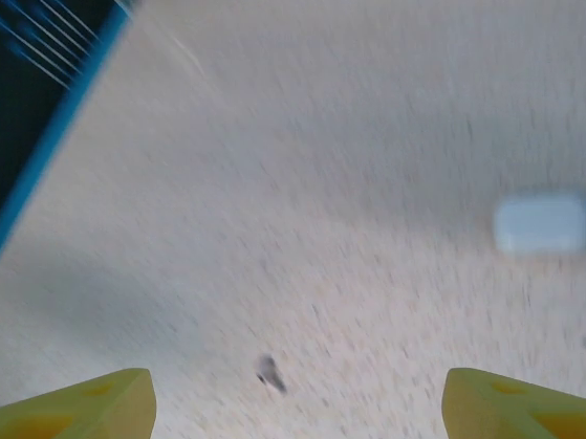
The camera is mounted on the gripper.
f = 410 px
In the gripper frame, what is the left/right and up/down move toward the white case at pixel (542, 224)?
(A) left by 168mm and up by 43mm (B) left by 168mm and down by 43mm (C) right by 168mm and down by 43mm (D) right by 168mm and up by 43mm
C

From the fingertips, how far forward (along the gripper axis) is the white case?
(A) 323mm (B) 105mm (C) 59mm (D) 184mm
D

